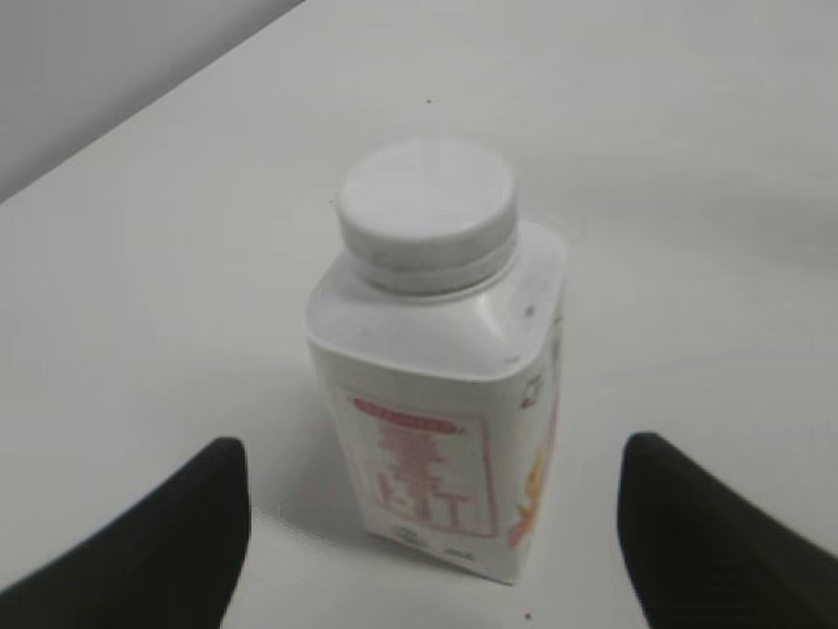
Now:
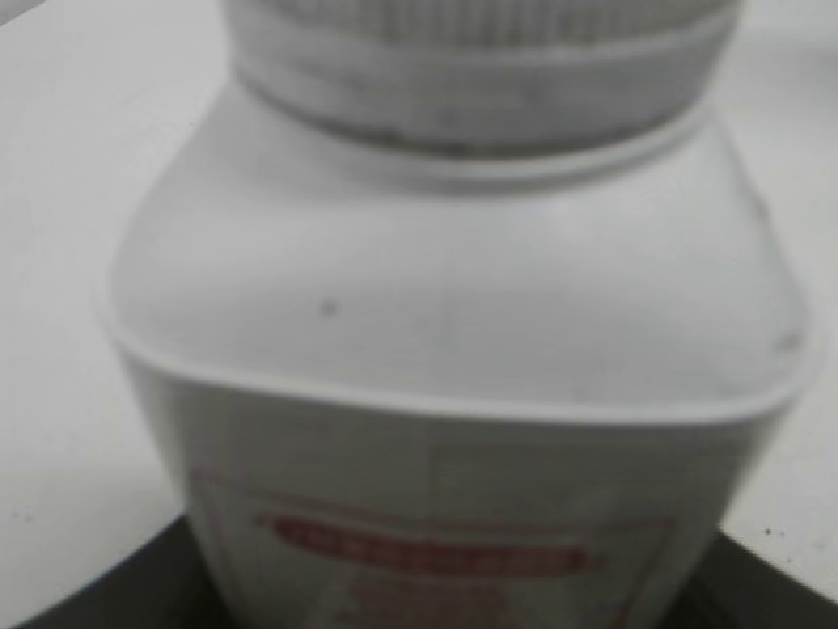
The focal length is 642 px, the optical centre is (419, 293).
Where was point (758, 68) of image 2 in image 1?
out of view
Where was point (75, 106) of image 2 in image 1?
out of view
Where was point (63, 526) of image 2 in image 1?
[463, 107]
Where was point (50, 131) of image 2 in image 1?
out of view
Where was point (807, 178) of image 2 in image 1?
out of view
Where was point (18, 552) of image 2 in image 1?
[447, 112]
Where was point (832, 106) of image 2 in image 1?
out of view
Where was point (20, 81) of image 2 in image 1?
out of view
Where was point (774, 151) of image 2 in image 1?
out of view
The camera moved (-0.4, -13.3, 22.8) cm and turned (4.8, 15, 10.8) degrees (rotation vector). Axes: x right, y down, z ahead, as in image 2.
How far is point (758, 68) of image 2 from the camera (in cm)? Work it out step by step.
Same point in image 1: out of view, so can't triangulate
Estimated depth ~ 34.9 cm
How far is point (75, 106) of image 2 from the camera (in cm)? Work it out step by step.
Same point in image 1: out of view, so can't triangulate
Estimated depth ~ 33.7 cm
